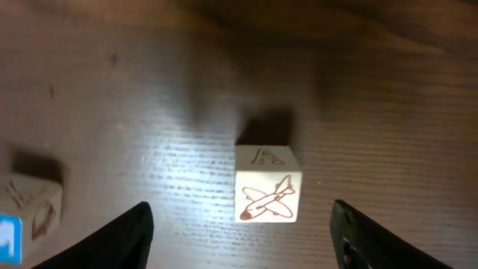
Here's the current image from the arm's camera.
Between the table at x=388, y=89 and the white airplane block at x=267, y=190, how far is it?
I get 8.4cm.

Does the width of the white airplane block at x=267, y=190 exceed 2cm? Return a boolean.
true

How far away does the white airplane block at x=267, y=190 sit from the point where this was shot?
Maybe 11.1cm.

